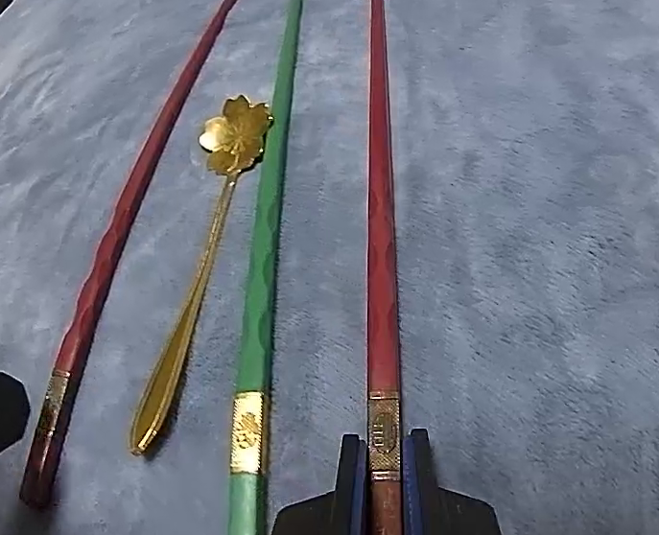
Is the point at <226, 344> at a shallower depth than the point at <512, 90>? True or false?
True

distance from camera to the point at <488, 62>?
Around 7.5 in

Need the farther of the point at <461, 471> and the point at <637, 207> from the camera.
The point at <637, 207>

Estimate the camera's range to the point at <493, 92>.
Around 7.2 in

